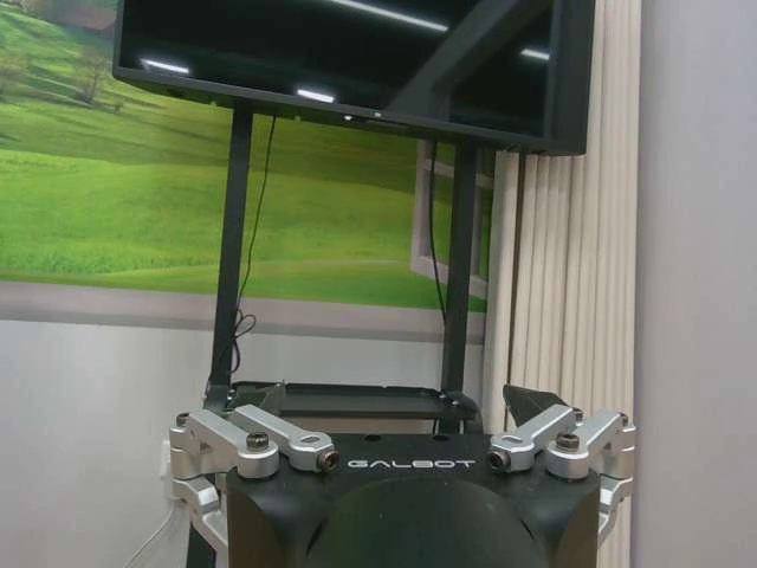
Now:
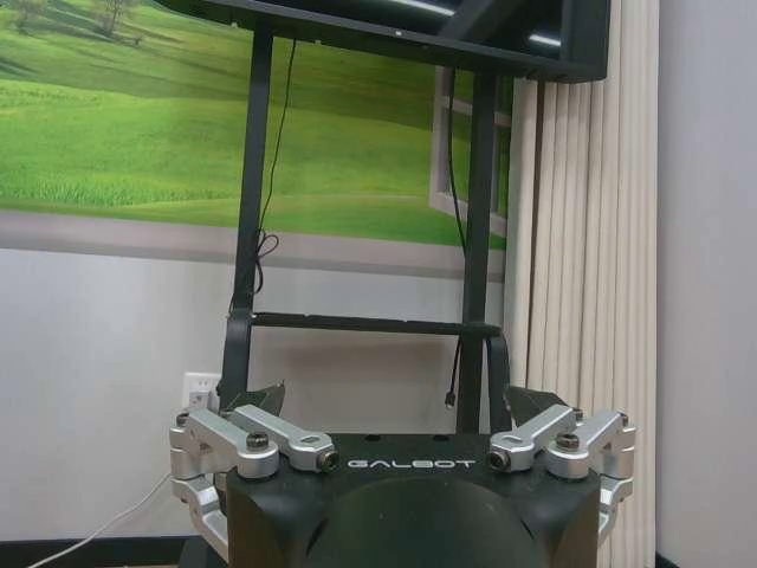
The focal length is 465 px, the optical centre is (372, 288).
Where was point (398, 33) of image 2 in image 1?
[377, 114]
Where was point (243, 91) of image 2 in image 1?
[223, 157]
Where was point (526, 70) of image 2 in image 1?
[507, 146]
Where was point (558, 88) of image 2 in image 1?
[539, 160]
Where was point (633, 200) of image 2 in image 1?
[611, 269]
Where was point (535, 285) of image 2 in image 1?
[512, 356]
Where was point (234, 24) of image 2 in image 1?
[213, 103]
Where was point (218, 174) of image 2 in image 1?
[198, 240]
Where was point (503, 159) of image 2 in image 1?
[484, 222]
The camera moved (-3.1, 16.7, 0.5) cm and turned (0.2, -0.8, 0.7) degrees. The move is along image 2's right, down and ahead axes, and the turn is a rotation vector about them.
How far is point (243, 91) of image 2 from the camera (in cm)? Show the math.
In image 1: (223, 157)
Lens distortion: small
Corrected for the turn = (223, 157) rotated by (-0.2, 0.8, -0.7) degrees = (229, 161)
Disparity in y = 161 - 91 = 70 px
Pixels from centre = 161 - 288 = -127 px
Depth = (focal length × move down - pixels from centre × move ahead) / disparity = (465 × 16.7 - (-127) × 0.5) / 70 = (7765.5 - (-63.5)) / 70 = 7829 / 70 = 111.8 cm
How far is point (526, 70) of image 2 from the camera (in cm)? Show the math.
In image 1: (507, 146)
Lens distortion: small
Corrected for the turn = (507, 146) rotated by (-0.2, 0.8, -0.7) degrees = (512, 146)
Disparity in y = 146 - 70 = 76 px
Pixels from centre = 146 - 288 = -142 px
Depth = (focal length × move down - pixels from centre × move ahead) / disparity = (465 × 16.7 - (-142) × 0.5) / 76 = (7765.5 - (-71)) / 76 = 7836.5 / 76 = 103.1 cm
